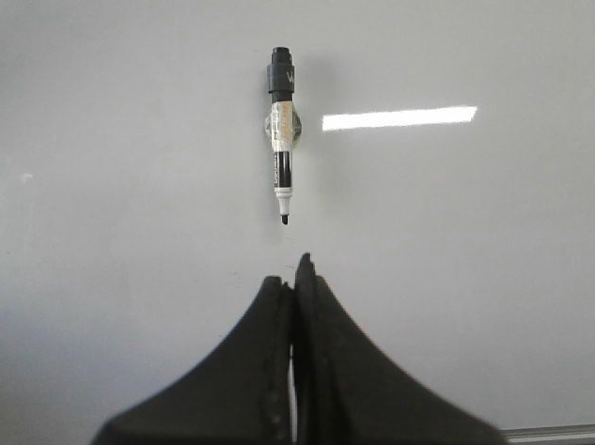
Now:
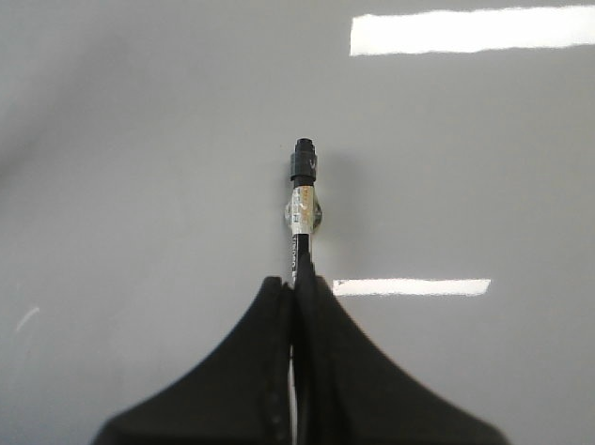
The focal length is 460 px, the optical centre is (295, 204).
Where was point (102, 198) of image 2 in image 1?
[77, 114]
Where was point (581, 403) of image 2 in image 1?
[528, 284]
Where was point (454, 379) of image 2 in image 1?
[420, 269]
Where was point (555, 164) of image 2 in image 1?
[539, 62]
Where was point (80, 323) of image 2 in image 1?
[80, 236]
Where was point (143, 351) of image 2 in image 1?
[142, 258]
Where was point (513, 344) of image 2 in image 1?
[475, 238]
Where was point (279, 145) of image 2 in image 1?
[254, 50]
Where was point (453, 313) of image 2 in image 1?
[423, 213]
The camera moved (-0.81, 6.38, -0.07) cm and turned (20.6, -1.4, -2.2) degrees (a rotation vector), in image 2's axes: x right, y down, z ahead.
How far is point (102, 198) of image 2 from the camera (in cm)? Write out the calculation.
Same point in image 1: (77, 114)
Lens distortion: small
Without the rotation = (77, 114) rotated by (-20.6, 1.4, 2.2) degrees = (93, 273)
Shift in y = 273 − 198 = 75 px
Pixels from centre = 273 − 204 = 69 px
Depth = (focal length × move down − pixels from centre × move ahead) / shift = (460 × 6.38 − 69 × (-0.07)) / 75 = (2934.8 − (-4.83)) / 75 = 2939.63 / 75 = 39.2 cm
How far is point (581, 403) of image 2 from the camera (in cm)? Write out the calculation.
Same point in image 1: (528, 284)
Lens distortion: small
Without the rotation = (528, 284) rotated by (-20.6, 1.4, 2.2) degrees = (571, 489)
Shift in y = 489 − 403 = 86 px
Pixels from centre = 489 − 204 = 285 px
Depth = (focal length × move down − pixels from centre × move ahead) / shift = (460 × 6.38 − 285 × (-0.07)) / 86 = (2934.8 − (-19.95)) / 86 = 2954.75 / 86 = 34.4 cm
